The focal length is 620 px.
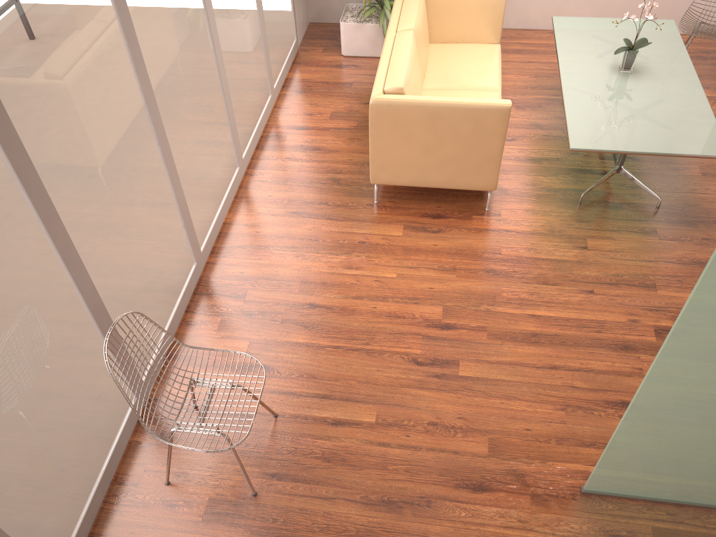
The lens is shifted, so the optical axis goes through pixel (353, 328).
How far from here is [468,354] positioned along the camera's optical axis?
349cm

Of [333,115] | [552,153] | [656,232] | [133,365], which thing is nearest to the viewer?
[133,365]

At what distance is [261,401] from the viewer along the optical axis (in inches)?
131

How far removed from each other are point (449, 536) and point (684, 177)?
3270 mm

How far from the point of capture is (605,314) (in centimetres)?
365

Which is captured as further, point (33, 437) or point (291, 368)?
point (291, 368)

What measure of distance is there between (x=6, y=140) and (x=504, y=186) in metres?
3.31

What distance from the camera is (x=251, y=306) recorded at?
3.79 metres

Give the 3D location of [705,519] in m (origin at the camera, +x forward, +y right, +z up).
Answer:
(2.83, 1.61, -0.87)

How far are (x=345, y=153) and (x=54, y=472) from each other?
320cm

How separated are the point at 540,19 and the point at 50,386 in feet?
18.5

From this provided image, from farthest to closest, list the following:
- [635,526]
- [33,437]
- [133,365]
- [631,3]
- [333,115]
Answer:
[631,3], [333,115], [133,365], [635,526], [33,437]

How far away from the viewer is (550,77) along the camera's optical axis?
545 cm

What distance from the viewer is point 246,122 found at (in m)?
4.61

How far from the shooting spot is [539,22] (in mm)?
6011

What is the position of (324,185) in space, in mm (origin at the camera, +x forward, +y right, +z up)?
(4547, -211, 1052)

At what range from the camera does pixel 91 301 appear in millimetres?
2708

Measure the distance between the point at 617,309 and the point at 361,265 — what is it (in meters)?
1.58

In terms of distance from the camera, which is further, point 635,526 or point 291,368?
point 291,368

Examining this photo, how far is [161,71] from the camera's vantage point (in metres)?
3.18

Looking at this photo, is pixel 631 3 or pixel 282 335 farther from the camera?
pixel 631 3

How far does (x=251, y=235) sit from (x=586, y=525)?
8.93 ft

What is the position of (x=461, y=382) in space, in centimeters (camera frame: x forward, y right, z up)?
(337, 59, -30)
